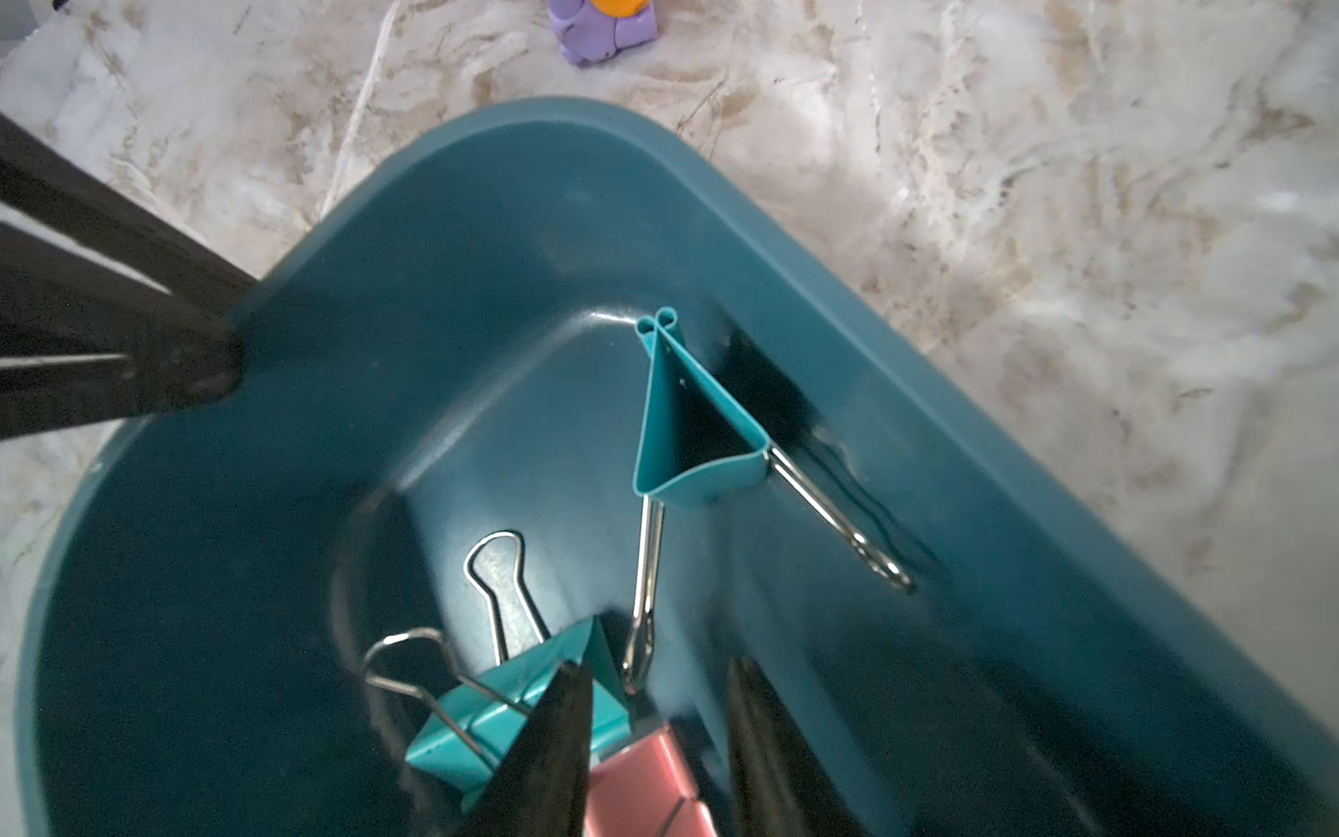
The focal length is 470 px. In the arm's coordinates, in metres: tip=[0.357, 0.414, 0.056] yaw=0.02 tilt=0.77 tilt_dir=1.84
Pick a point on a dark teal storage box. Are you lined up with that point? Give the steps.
Dark teal storage box: pixel (1034, 699)
Going straight down, the gripper lands at: (689, 656)
Error right in the image ≈ 0.074 m
Error up in the image ≈ -0.003 m
Image right, in the arm's axes = (cos(yaw), sin(yaw)) = (cos(0.02), sin(0.02)) = (1.000, 0.020)
Image up, in the arm's axes = (-sin(yaw), cos(yaw)) = (-0.020, 1.000)
Move = error right × image right + error up × image up = 0.074 × (1.000, 0.020) + (-0.003) × (-0.020, 1.000) = (0.074, -0.002) m
Target = tip + move = (0.357, 0.414) + (0.074, -0.002) = (0.431, 0.412) m
Length of the move = √(0.074² + (-0.002)²) = 0.074 m
Lined up (within 0.02 m)? 0.074 ≥ 0.02, so no
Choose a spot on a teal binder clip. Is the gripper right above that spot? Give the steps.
Teal binder clip: pixel (457, 748)
Going straight down, the gripper lands at: (689, 656)
Error right in the image ≈ -0.054 m
Error up in the image ≈ -0.019 m
Image right, in the arm's axes = (cos(yaw), sin(yaw)) = (cos(0.02), sin(0.02)) = (1.000, 0.020)
Image up, in the arm's axes = (-sin(yaw), cos(yaw)) = (-0.020, 1.000)
Move = error right × image right + error up × image up = -0.054 × (1.000, 0.020) + (-0.019) × (-0.020, 1.000) = (-0.054, -0.020) m
Target = tip + move = (0.357, 0.414) + (-0.054, -0.020) = (0.303, 0.394) m
Length of the move = √((-0.054)² + (-0.020)²) = 0.058 m
Lined up (within 0.02 m)? 0.058 ≥ 0.02, so no
